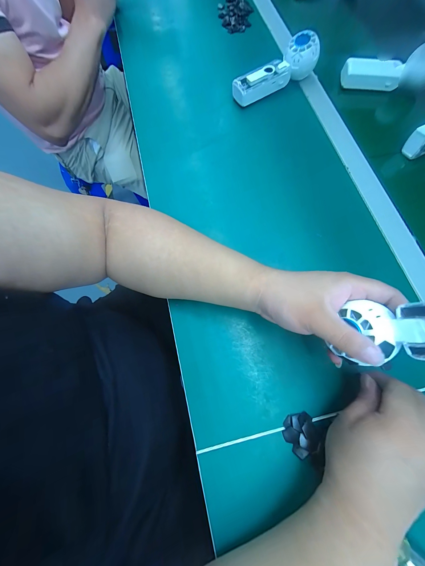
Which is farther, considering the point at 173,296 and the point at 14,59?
the point at 14,59

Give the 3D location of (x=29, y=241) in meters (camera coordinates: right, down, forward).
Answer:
(-0.158, -0.036, 0.180)

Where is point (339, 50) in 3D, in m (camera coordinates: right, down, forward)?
(0.367, -0.674, 0.604)

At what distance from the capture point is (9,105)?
1.358 ft

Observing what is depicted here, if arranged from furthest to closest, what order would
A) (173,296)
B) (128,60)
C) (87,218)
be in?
1. (128,60)
2. (173,296)
3. (87,218)

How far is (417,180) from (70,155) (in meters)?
0.91

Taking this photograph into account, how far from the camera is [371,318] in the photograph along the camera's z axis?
187mm

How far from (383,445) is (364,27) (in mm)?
930

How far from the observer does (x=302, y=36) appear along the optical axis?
37.4 centimetres

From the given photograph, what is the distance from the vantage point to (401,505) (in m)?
0.17

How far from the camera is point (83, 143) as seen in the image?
2.089ft

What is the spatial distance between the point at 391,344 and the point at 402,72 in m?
0.55

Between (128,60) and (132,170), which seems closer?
(128,60)

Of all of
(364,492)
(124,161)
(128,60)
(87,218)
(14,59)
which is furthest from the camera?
(124,161)

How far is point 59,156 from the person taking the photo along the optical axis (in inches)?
26.34

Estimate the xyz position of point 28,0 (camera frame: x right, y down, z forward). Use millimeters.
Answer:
(-369, -566, 416)

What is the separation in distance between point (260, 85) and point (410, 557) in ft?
2.21

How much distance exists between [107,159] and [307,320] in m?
0.75

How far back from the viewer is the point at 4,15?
387mm

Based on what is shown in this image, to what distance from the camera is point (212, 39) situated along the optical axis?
0.49 m

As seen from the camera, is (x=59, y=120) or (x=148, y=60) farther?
(x=148, y=60)

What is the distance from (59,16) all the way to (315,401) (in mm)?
1024

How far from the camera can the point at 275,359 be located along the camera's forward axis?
282mm
